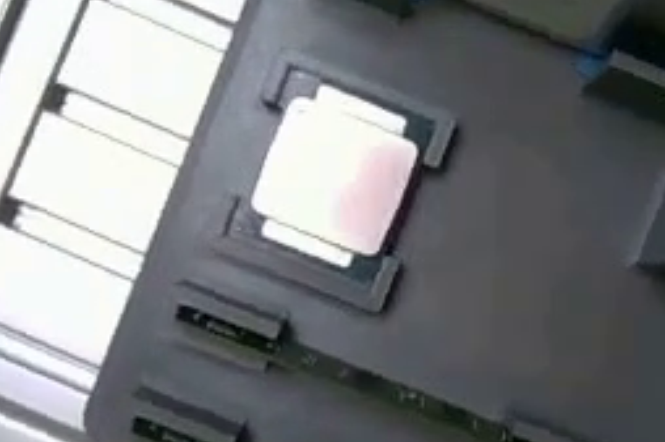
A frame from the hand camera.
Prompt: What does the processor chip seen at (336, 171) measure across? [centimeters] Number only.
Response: 4.1

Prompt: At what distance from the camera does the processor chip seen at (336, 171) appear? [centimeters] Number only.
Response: 30.9

